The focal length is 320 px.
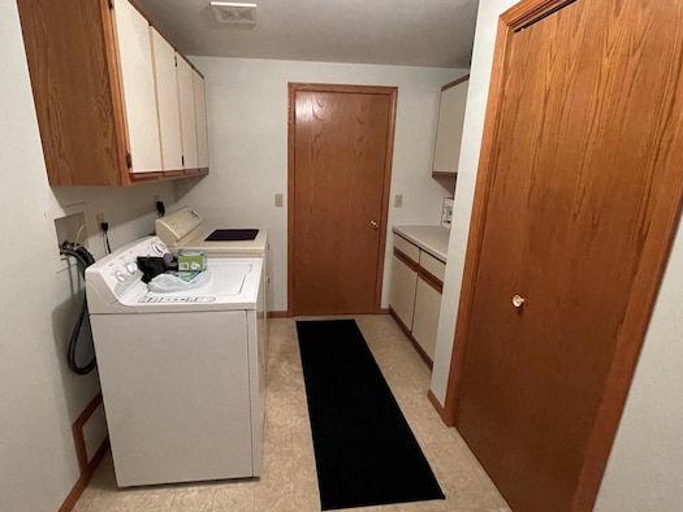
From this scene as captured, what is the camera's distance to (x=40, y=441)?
1.12 metres

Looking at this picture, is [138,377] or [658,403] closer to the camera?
[658,403]

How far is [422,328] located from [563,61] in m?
1.81

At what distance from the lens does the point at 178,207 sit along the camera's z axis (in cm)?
259

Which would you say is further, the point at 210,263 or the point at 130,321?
the point at 210,263

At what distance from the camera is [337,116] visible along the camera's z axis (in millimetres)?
2691

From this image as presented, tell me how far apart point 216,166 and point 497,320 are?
7.53 ft

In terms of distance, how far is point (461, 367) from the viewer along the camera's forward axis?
1.83 metres

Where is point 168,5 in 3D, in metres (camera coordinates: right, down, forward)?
(-0.90, -1.30, 1.58)

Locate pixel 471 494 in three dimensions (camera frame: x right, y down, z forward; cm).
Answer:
(58, 108, 156)

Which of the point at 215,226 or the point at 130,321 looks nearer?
the point at 130,321

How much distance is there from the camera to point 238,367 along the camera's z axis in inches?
51.6

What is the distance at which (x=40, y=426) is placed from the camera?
3.66 feet

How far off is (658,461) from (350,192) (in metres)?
2.37

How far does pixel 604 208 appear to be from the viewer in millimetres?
1038

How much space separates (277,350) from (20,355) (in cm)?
168

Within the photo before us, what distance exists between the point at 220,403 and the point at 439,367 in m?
1.28

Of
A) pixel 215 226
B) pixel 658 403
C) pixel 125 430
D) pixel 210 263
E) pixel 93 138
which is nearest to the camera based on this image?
pixel 658 403

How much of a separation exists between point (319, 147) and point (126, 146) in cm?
176

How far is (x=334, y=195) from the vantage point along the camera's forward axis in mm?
2858

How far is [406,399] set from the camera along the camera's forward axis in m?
2.13

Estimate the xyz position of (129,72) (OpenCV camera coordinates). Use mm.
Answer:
(-820, -710, 1163)

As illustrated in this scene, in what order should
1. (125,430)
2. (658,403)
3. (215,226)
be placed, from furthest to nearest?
(215,226) → (125,430) → (658,403)
